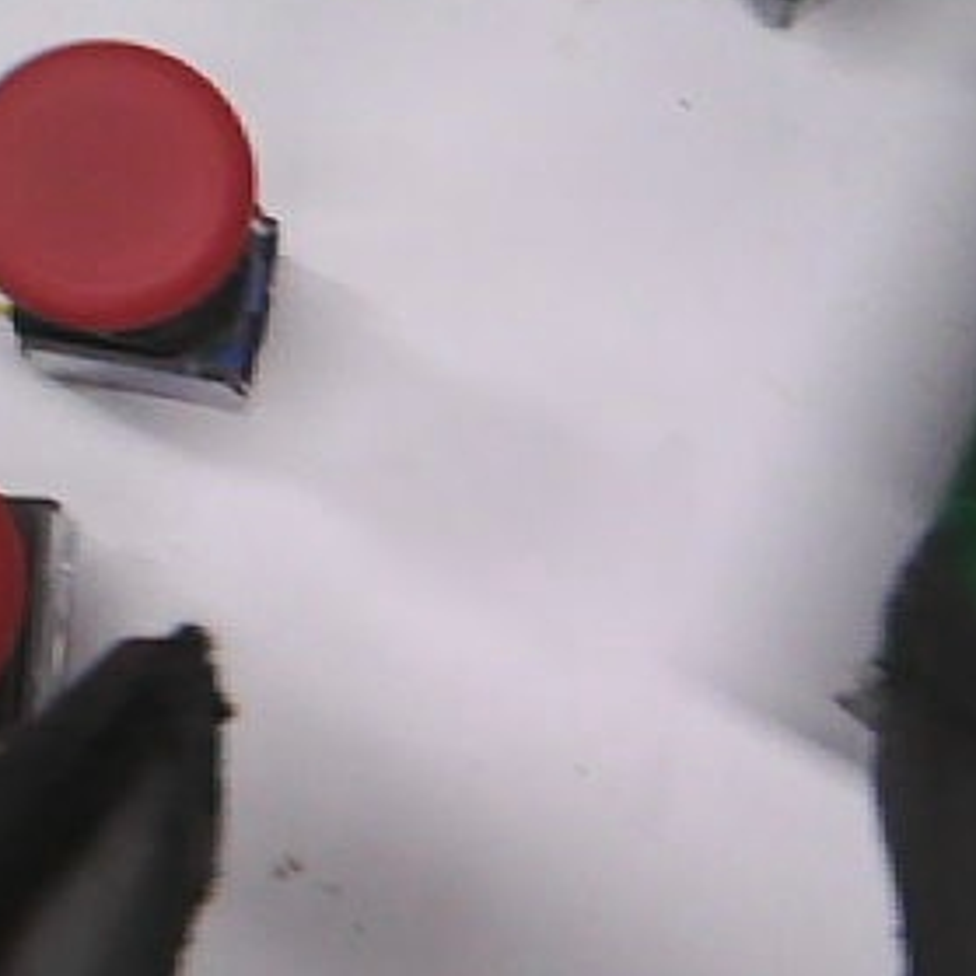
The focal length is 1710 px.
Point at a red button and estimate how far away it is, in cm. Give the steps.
Pixel: (106, 176)
Edges: (104, 43), (104, 330)
Size in the image = 330 - 43 = 287 px
Physical size ≈ 3.8 cm
Distance = focal length * physical size / size in the image = 1710 * 3.8 / 287 = 22.6 cm
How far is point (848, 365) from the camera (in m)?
0.307
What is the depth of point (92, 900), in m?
0.095
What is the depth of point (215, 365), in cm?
26.9
